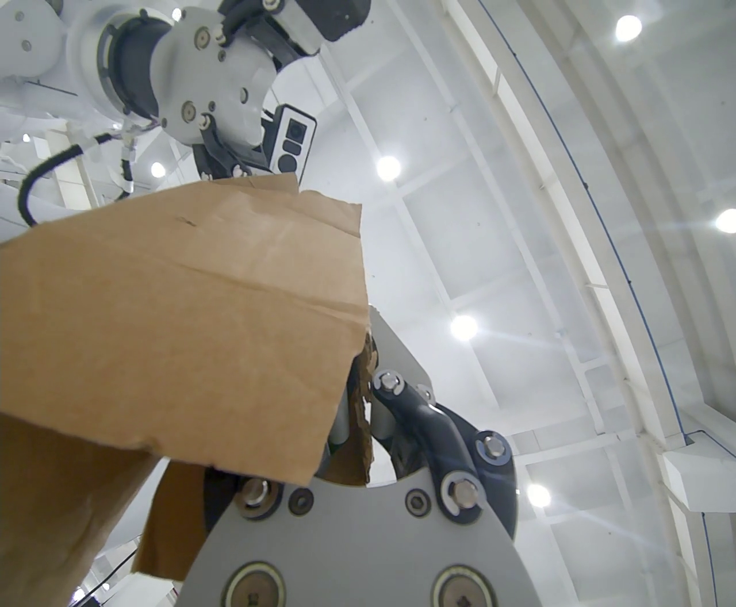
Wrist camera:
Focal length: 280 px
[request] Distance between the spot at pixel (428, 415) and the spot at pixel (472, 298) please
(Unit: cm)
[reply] Around 496.9 cm, point to point.
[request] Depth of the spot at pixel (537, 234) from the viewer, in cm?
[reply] The spot at pixel (537, 234) sits about 413.0 cm away.
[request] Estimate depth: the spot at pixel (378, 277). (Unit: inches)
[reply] I'd say 212.5 in.
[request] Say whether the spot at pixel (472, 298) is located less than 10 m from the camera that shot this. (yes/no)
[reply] yes
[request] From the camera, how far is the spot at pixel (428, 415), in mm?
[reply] Approximately 77 mm.
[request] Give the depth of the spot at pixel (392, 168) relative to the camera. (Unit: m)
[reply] Maybe 5.176 m.
